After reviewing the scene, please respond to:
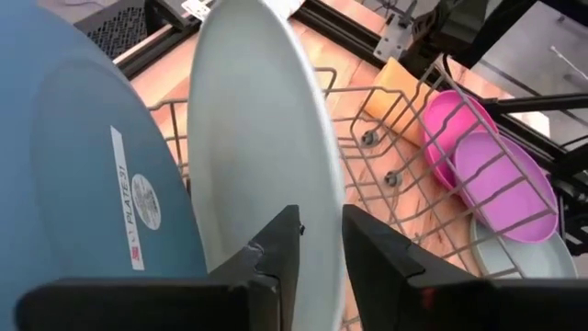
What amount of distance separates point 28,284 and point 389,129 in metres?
0.50

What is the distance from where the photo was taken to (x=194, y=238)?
26.3 centimetres

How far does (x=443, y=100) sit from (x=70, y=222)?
1.940 feet

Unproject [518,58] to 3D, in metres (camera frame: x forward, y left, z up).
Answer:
(2.856, -2.153, 1.072)

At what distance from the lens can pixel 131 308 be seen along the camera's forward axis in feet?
0.12

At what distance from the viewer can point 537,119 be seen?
2.310 feet

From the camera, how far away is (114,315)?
3.6cm

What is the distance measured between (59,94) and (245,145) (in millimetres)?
102

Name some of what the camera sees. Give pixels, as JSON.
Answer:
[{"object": "orange sponge", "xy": [390, 87]}]

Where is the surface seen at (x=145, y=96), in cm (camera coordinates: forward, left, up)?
(43.0, 22.0, 10.6)

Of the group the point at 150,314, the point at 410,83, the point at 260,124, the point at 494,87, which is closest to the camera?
the point at 150,314

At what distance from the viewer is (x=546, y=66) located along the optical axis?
2.93 meters

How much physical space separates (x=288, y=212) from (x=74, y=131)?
0.12m

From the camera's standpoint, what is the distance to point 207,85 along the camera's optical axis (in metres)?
0.23

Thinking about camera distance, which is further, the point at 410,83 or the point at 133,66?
the point at 410,83

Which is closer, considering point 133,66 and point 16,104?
point 16,104

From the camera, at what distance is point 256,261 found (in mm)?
65

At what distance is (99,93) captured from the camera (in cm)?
17.8
